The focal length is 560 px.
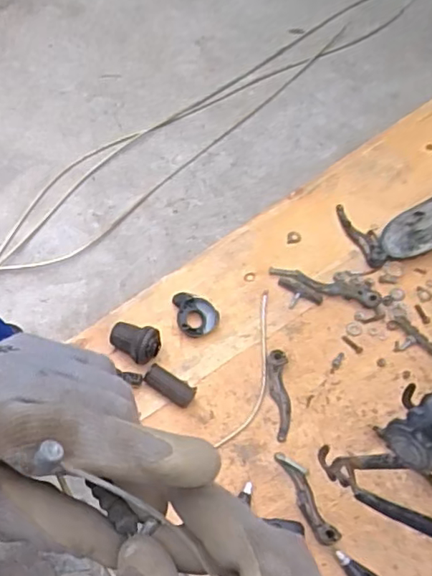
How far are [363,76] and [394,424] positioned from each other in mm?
967

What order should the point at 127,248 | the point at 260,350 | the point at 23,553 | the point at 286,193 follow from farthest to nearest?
the point at 286,193 → the point at 127,248 → the point at 260,350 → the point at 23,553

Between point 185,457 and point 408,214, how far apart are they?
80.2 cm

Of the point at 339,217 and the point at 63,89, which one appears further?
the point at 63,89

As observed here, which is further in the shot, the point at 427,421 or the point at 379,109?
the point at 379,109

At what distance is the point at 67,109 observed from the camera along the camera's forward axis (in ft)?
3.379

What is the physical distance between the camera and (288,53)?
1168mm

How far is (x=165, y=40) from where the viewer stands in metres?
1.157

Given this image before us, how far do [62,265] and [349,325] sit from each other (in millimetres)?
428

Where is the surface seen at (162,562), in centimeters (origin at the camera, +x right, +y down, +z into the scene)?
(-2.0, 10.4, 19.9)

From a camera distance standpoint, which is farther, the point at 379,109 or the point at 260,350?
the point at 379,109

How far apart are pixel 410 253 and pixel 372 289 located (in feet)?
0.271

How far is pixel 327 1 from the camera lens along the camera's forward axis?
1.249 meters

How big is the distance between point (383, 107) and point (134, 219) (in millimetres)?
508

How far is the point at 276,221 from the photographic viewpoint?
0.935m

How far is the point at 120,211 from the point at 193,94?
29.6 centimetres

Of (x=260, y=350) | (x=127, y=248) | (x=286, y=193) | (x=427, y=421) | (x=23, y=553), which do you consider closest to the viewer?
(x=427, y=421)

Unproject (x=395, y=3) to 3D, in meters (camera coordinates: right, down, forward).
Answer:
(0.323, -0.532, 1.280)

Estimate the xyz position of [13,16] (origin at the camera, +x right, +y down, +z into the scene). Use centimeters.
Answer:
(-40.2, -51.6, 112.4)

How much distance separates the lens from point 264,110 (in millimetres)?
1095

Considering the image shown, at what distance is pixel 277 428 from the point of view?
0.751 m

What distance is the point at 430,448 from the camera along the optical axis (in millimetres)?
305

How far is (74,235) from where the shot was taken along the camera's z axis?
0.884 metres
